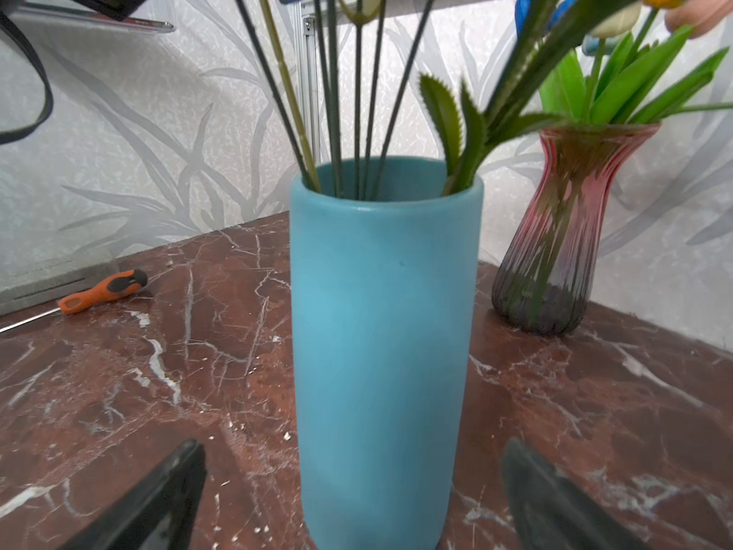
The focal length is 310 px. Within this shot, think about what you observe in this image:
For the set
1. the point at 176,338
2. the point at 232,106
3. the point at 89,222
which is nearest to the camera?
the point at 176,338

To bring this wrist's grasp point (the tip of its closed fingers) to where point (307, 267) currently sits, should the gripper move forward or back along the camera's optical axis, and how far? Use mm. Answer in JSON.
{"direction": "forward", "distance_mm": 17}

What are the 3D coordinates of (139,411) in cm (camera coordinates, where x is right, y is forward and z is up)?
(-21.3, 27.6, -11.9)

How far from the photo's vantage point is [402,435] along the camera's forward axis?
130mm

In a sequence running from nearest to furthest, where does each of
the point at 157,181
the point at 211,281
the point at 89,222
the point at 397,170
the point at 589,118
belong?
the point at 397,170 → the point at 589,118 → the point at 211,281 → the point at 89,222 → the point at 157,181

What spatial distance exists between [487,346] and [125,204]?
0.679 meters

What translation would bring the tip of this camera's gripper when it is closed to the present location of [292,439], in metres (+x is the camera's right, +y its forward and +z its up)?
(-0.058, 0.168, -0.081)

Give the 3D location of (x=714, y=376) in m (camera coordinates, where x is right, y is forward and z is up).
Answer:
(0.358, 0.339, -0.098)

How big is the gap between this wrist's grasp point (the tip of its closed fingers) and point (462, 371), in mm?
66

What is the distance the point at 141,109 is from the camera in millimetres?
551

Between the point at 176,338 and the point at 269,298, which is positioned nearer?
the point at 176,338

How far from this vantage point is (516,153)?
50.0 centimetres

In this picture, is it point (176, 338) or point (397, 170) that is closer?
point (397, 170)

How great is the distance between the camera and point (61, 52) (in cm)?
45.9

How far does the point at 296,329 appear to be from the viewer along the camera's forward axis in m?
0.132

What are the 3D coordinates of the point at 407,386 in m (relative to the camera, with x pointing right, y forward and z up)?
(0.015, 0.118, -0.040)

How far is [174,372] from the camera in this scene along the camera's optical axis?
1.039 ft

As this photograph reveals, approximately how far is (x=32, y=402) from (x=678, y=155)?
736 millimetres

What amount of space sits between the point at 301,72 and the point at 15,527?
815 mm

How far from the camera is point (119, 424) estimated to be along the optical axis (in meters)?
0.265

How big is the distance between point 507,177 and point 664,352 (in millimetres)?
296

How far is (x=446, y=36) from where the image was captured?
51.6 centimetres

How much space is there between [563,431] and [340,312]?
27.5 centimetres

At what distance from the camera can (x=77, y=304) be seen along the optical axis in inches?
15.31

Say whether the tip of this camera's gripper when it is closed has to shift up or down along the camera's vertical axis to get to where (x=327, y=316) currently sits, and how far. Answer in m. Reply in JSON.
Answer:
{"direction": "up", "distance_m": 0.037}

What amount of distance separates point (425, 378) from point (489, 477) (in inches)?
7.04

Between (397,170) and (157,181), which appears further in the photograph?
(157,181)
